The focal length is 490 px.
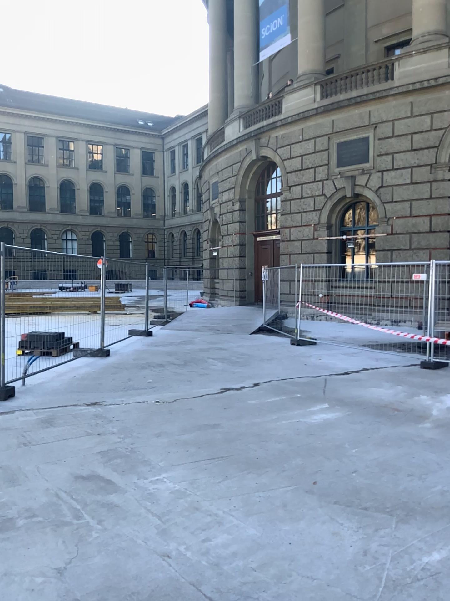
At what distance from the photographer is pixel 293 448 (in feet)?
14.7

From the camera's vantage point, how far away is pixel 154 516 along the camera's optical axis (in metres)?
3.17

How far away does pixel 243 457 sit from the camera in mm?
4242

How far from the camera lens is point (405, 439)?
4719mm

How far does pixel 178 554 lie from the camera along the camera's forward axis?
275 centimetres

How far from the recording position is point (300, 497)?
348cm

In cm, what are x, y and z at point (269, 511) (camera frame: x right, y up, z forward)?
(30, -145, 327)

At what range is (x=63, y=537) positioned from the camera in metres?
2.90

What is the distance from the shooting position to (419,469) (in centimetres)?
400

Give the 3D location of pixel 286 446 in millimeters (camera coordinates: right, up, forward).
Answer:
(573, -1406, 4551)

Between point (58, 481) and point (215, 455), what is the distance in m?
1.31

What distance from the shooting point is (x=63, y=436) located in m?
4.66

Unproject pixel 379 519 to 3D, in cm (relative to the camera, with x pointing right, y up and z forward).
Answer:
(101, -146, 320)

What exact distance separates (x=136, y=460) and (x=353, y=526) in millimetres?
1872
